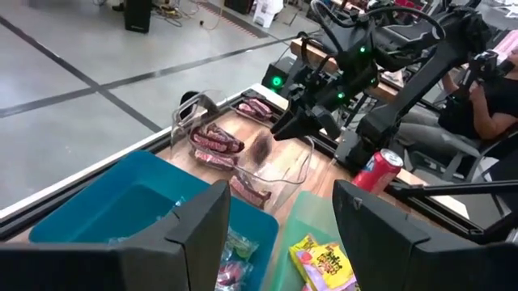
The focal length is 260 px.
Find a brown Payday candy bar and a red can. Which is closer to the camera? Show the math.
Brown Payday candy bar: pixel (256, 197), depth ≈ 50.0 cm
Red can: pixel (382, 169), depth ≈ 57.1 cm
Compare the depths: 50.0 < 57.1
Answer: brown Payday candy bar
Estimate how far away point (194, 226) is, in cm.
6.6
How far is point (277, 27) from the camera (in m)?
5.352
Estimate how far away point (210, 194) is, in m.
0.088
